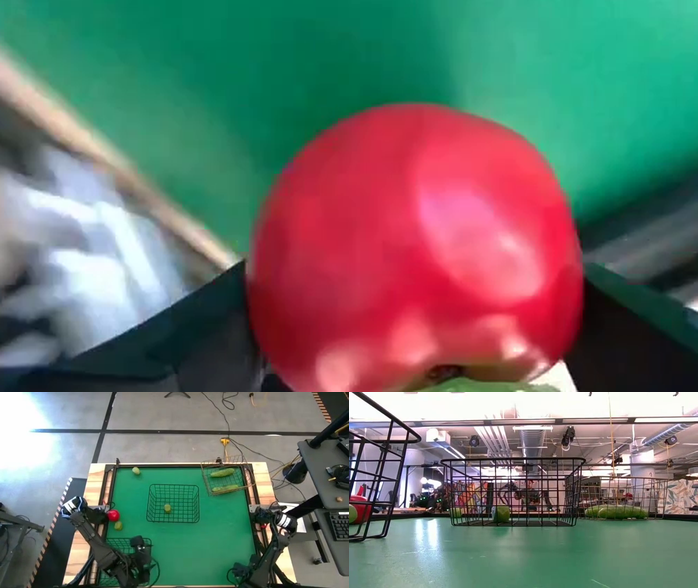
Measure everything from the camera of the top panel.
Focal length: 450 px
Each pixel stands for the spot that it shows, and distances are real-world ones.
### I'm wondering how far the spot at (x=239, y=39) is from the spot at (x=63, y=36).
3.8 centimeters

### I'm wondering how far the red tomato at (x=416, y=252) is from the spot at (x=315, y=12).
6.8 centimeters

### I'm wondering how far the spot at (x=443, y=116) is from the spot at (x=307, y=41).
4.6 centimeters

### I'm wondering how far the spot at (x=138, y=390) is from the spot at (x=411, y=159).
5.2 centimeters

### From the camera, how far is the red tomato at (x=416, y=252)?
7.2 centimeters

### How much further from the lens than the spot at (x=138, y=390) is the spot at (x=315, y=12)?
5.6 centimeters

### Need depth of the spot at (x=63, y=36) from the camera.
10.6 centimeters

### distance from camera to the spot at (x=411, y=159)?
7.8 centimeters

